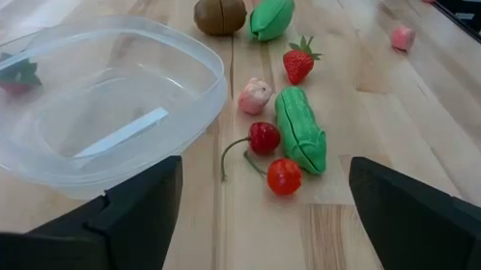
Does the distance from the fingertips to the strawberry seen at (299, 58), in a straight line, come to at most 90 mm?
Nope.
left or right: the red tomato seen at (282, 174) position relative to gripper in the image?
Right.
Gripper should approach the red tomato seen at (282, 174). Up or down in the image?
Down.
In the frame, is the green pod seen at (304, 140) right or left of the jaws?
Right.
